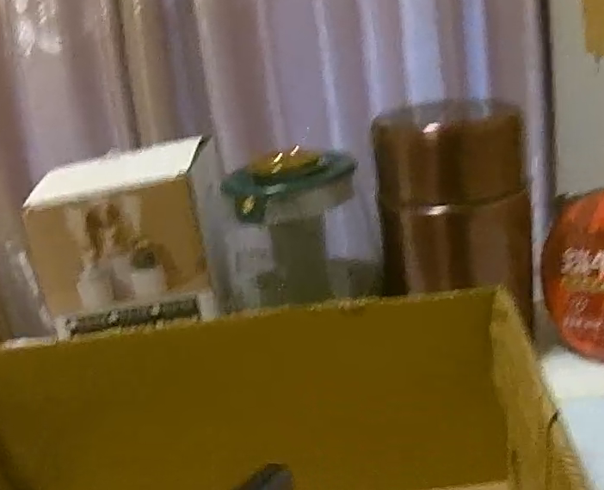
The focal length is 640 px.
[request] Depth to point 187,56, please.
[reply] 132.5 cm
[request] Range to point 223,113?
[reply] 135.8 cm
[request] Is point 85,70 farther from the camera than point 252,341?
[reply] Yes
[request] point 574,214 further from lens than point 280,325
[reply] Yes
[request] What distance is point 442,316 from the camera at?
[reply] 31.0 cm
